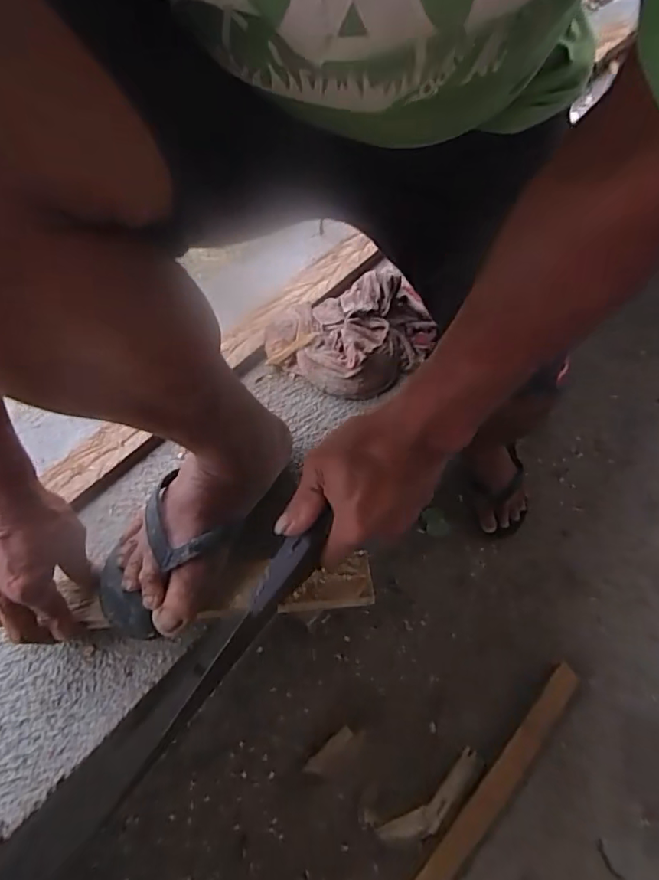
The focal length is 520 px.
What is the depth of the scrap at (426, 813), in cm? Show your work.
Opposite edges: (382, 841), (477, 755)
Real span ≈ 18.6 cm
Apparent span = sqrt((477 - 382)^2 + (841 - 755)^2) = 128 px
Distance = focal length * real span / apparent span = 520 * 18.6 / 128 = 75.6 cm
